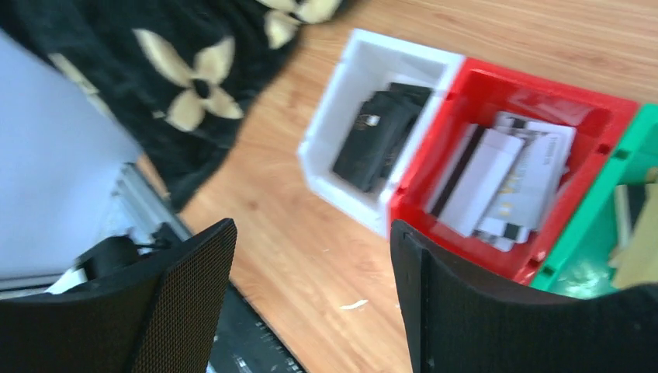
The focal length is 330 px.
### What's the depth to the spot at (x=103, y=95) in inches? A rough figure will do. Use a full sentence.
From the look of it, the spot at (x=103, y=95) is 18 inches from the camera.

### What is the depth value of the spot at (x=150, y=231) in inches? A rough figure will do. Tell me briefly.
The scene depth at the spot at (x=150, y=231) is 25 inches.

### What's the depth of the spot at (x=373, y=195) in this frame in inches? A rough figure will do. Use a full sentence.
The camera is separated from the spot at (x=373, y=195) by 15 inches.

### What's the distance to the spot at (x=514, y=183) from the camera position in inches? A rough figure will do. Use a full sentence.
The spot at (x=514, y=183) has a depth from the camera of 12 inches.

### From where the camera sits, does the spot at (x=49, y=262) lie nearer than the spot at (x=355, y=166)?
no

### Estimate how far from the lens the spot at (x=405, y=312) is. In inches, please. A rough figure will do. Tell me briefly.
The spot at (x=405, y=312) sits 5 inches from the camera.

